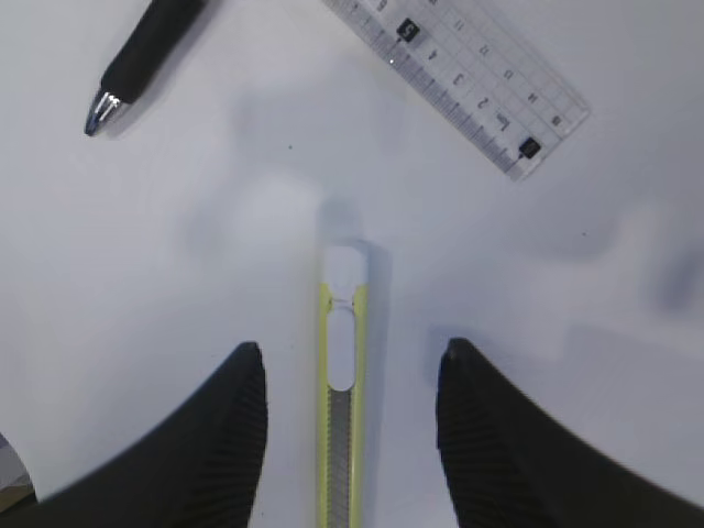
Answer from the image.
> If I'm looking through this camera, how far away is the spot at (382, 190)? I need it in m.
0.170 m
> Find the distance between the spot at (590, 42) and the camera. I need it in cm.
15.5 cm
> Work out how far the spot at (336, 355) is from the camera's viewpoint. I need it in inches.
6.7 in
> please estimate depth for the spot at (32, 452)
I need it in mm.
204 mm
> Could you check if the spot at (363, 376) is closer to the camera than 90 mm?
No
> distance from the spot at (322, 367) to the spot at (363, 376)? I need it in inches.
0.5 in
